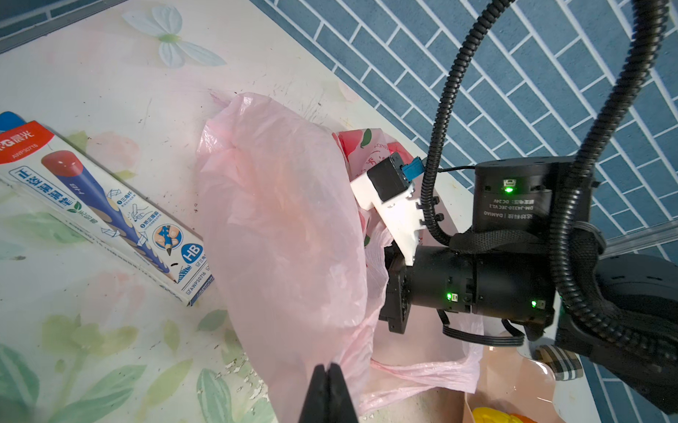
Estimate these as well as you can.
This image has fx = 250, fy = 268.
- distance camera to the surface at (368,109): 0.561 m.
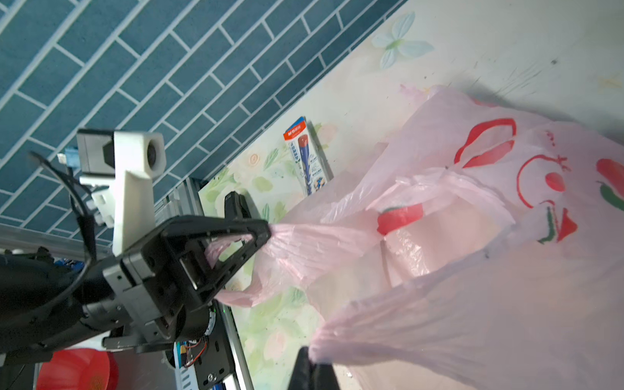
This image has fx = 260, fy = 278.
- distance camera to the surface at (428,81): 0.435 m.
